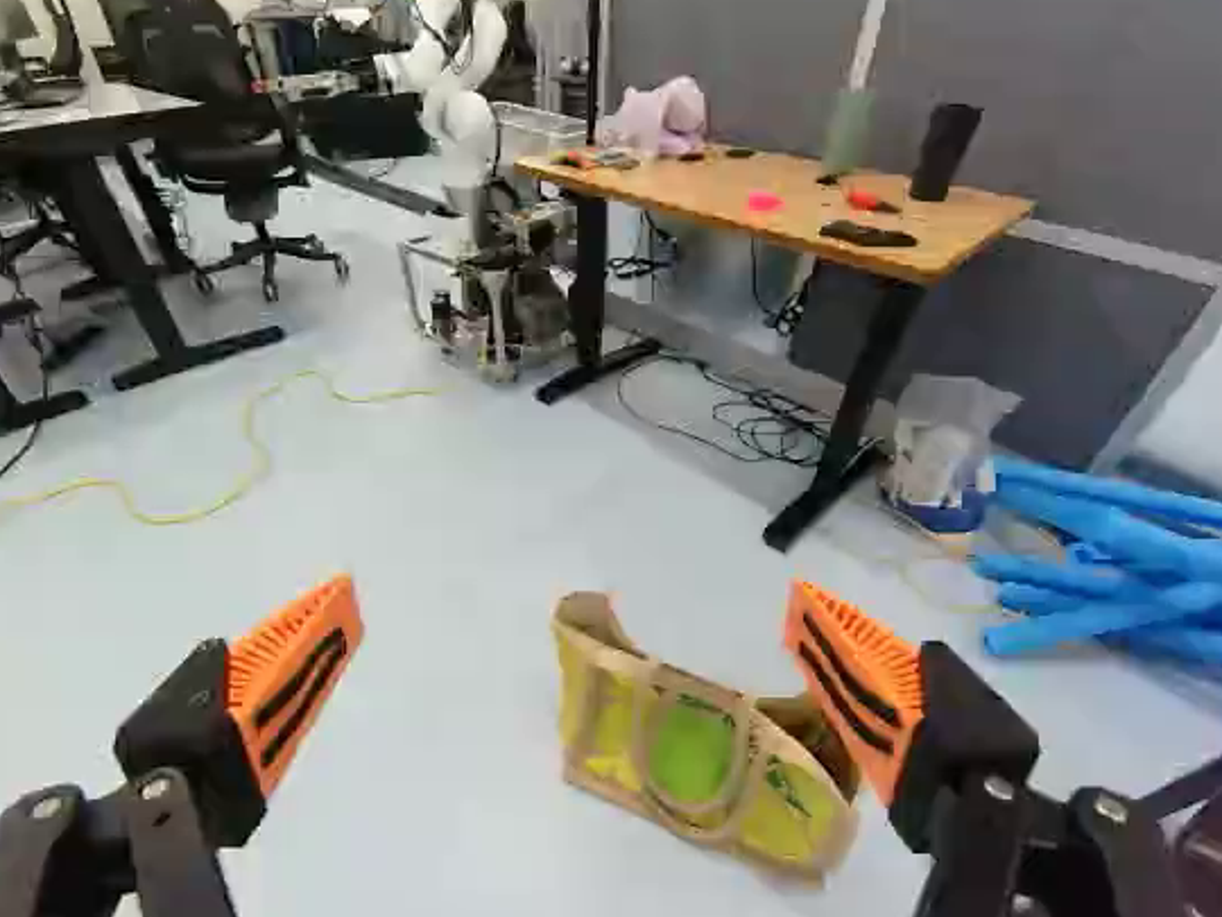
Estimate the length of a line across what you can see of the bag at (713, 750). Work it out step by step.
True span ≈ 43.1 cm
Edges: (560, 675), (854, 820)
Apparent span = √((854 - 560)² + (820 - 675)²) = 328 px
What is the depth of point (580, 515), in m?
1.411
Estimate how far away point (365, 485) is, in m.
1.502
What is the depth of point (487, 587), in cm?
124.0
